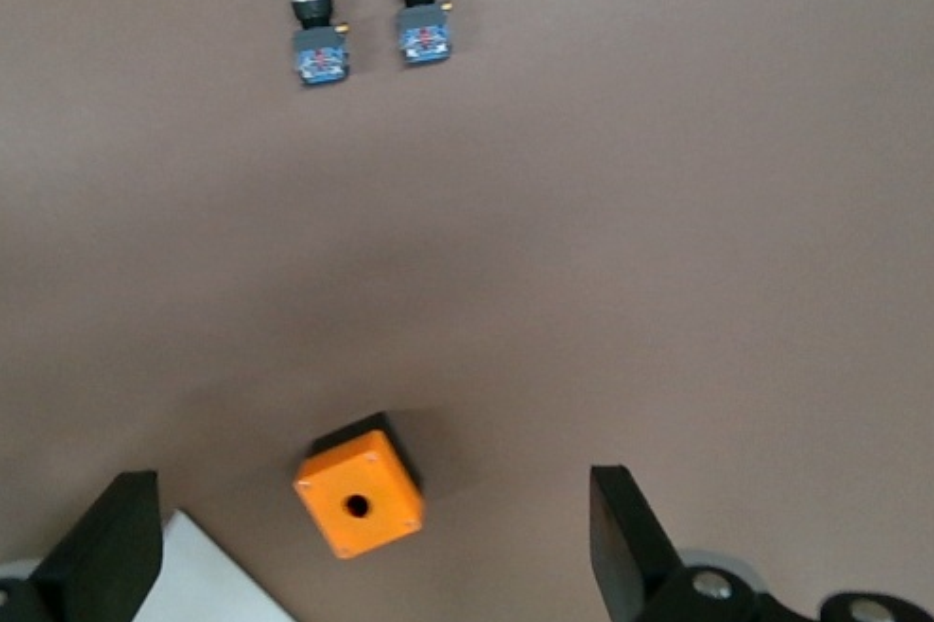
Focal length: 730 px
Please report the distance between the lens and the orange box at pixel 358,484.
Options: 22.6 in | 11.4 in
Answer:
22.6 in
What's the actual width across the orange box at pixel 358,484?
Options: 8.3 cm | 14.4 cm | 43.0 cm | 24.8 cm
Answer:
8.3 cm
